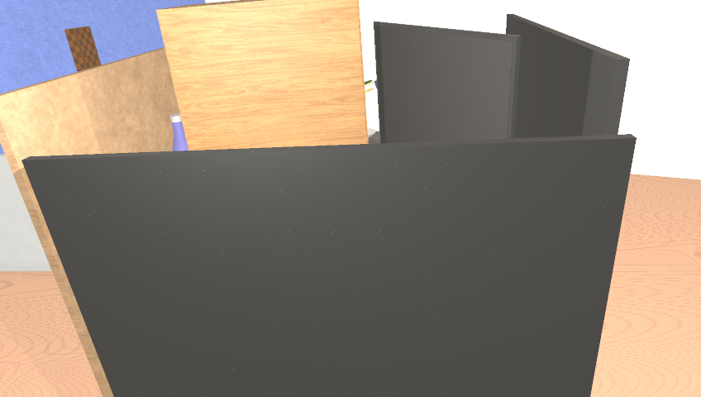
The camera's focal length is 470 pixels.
Input: Please report the distance between the lens and point <433, 179>.
Output: ~78 centimeters
Input: Please report the distance between the lens and point <40, 392>.
Output: ~194 centimeters
Input: Please report the distance between the lens and point <312, 107>.
Output: ~114 centimeters
Input: Please report the distance between the lens and point <125, 356>.
Output: ~105 centimeters
Input: Please report the distance between the lens and point <252, 88>.
Output: ~111 centimeters
Input: Please report the distance between the lens and point <369, 135>.
Output: ~171 centimeters
Input: How far off is point <525, 31> from whoever took this picture?
Output: ~134 centimeters
